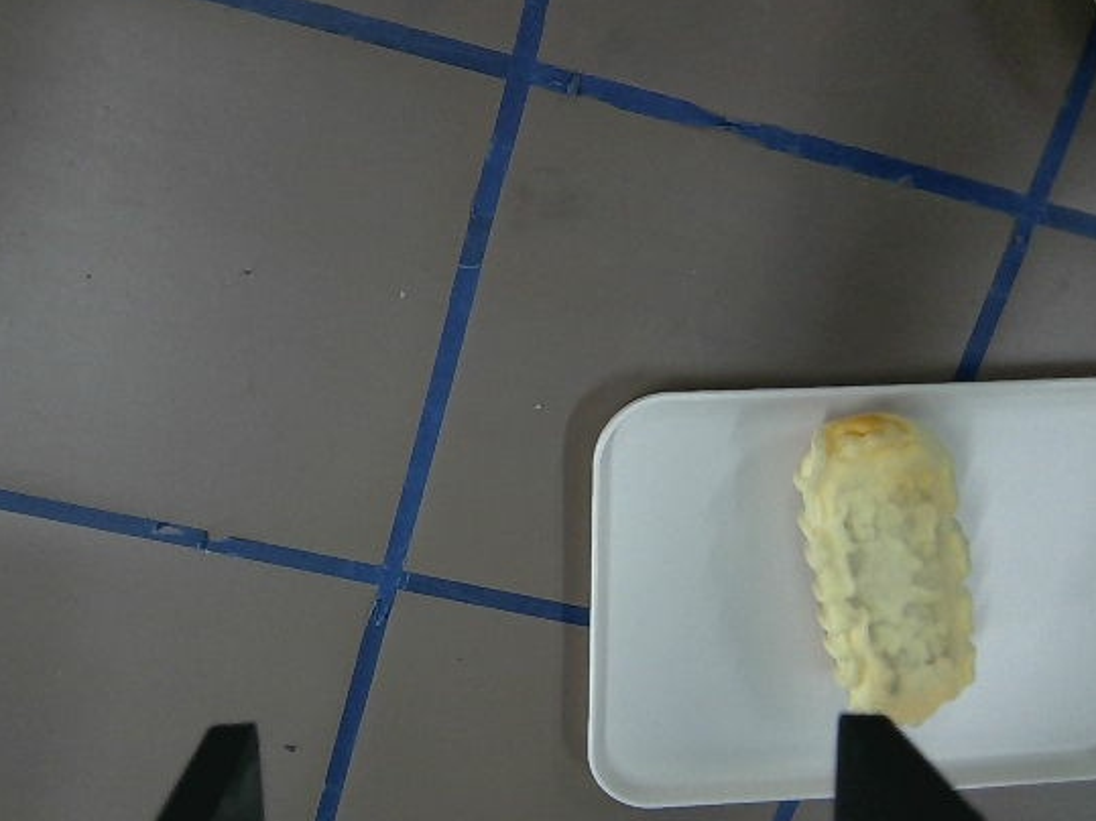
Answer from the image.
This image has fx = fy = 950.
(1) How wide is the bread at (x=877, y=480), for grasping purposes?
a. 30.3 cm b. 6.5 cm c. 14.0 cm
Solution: b.
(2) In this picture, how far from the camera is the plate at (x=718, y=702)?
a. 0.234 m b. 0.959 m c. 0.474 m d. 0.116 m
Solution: c.
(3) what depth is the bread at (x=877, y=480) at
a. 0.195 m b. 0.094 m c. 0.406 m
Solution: c.
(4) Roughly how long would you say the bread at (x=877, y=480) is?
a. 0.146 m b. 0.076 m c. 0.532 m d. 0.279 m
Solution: a.
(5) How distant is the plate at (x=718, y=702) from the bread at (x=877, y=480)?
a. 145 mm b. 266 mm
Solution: a.
